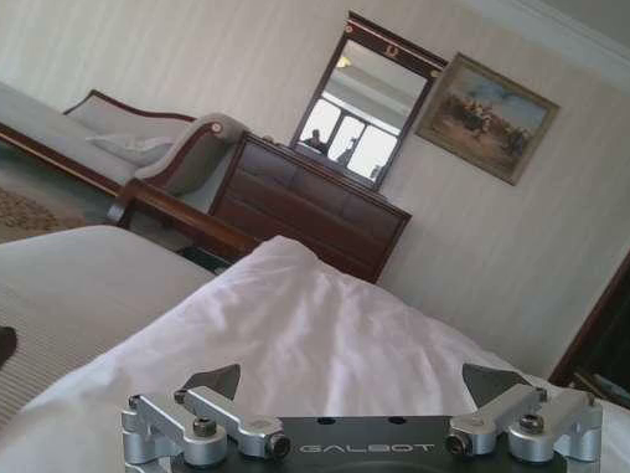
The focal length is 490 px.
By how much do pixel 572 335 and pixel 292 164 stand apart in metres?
2.39

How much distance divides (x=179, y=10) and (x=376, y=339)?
10.239ft

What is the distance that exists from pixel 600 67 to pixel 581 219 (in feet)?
3.34

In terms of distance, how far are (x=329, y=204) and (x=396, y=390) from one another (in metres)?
2.27

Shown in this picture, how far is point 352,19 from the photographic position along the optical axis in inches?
128.05

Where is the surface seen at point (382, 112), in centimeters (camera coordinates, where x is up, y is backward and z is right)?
(84.4, -338.0, 46.0)

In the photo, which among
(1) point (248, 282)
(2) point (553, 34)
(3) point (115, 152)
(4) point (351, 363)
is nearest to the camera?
(4) point (351, 363)

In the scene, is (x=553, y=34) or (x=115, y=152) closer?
(x=115, y=152)

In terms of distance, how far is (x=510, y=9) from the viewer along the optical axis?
3279 mm

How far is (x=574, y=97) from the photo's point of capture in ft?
10.89

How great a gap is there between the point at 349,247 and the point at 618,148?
79.37 inches

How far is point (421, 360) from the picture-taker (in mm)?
1036

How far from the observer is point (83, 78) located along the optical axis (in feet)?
11.39

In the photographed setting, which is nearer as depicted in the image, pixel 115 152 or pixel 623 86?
pixel 115 152

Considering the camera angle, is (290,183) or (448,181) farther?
(448,181)

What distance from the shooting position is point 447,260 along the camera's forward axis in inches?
138.02

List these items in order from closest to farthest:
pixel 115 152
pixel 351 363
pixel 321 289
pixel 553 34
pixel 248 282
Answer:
pixel 351 363, pixel 248 282, pixel 321 289, pixel 115 152, pixel 553 34

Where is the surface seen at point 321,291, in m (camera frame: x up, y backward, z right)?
(-0.138, -1.229, 0.017)

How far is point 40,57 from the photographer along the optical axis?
346.4 cm

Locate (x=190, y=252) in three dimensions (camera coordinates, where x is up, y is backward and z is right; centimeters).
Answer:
(-10.2, -302.8, -76.8)

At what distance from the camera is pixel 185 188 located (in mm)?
3173

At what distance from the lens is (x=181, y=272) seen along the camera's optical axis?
1.41 m

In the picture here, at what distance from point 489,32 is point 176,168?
7.330ft
